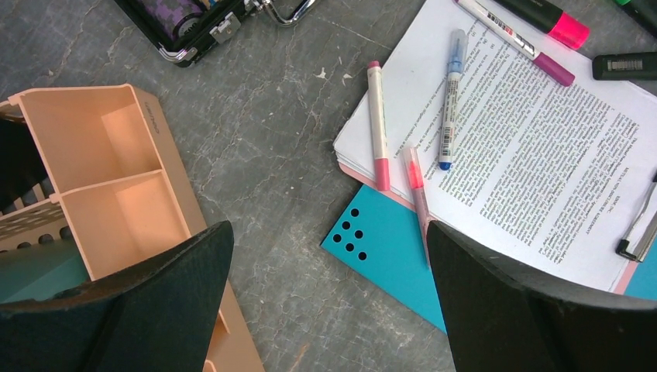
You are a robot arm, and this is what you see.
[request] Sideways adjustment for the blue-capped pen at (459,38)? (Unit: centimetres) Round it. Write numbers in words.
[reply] Right twelve centimetres.
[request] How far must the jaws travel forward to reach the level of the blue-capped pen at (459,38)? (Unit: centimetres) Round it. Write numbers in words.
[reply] Twenty-three centimetres.
